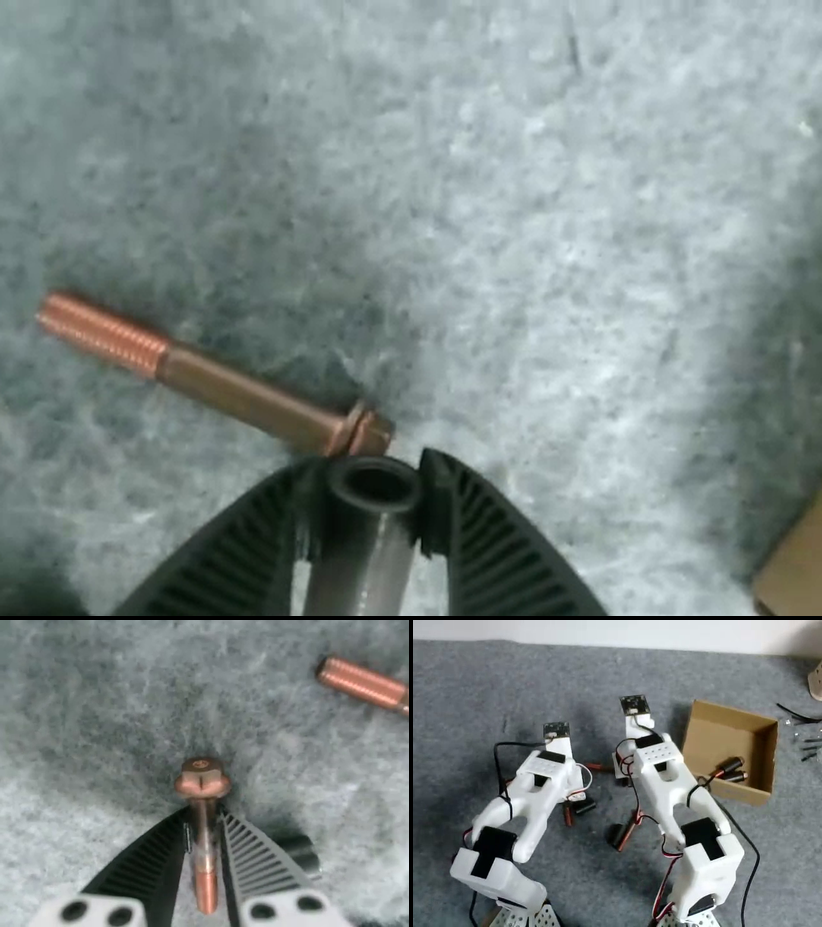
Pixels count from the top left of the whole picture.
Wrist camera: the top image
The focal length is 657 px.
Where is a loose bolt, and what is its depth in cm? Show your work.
Position in the image: (201, 371)
Edge pixels: (36, 319), (387, 446)
Size in the image = √((387 − 36)² + (446 − 319)²) = 373 px
Real size ≈ 7.4 cm
Depth = focal length × real size / size in the image = 657 × 7.4 / 373 = 13.0 cm
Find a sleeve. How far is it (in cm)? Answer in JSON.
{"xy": [356, 571], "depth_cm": 11.2}
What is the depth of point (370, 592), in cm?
11.4
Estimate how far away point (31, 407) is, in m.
0.14
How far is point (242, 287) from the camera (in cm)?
13.2
